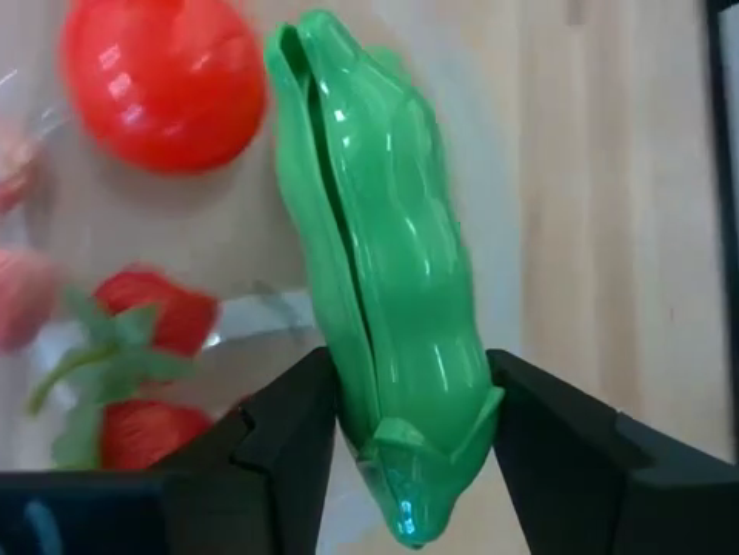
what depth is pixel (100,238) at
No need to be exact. 7 inches.
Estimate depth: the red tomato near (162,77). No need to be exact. 5 inches.
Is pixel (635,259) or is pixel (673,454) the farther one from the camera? Pixel (635,259).
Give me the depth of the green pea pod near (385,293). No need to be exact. 4 inches.
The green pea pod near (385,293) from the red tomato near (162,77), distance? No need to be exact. 4 inches.
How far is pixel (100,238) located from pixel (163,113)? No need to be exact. 2 inches.
